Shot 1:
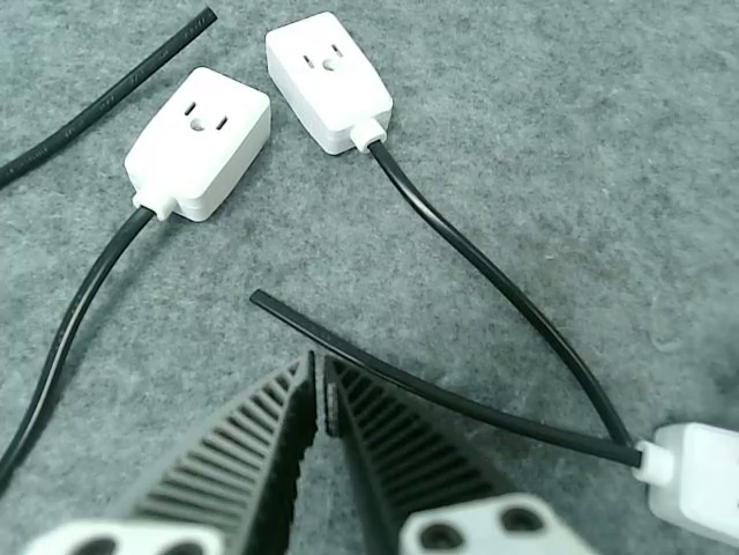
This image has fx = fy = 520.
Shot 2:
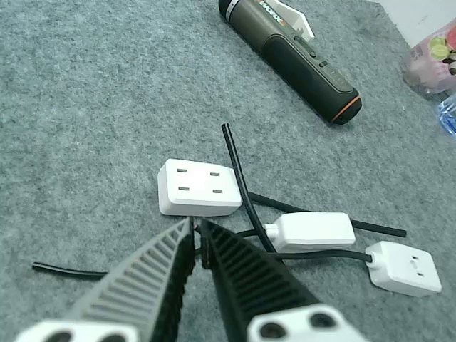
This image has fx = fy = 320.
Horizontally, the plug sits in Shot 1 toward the left.
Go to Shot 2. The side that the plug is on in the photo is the right.
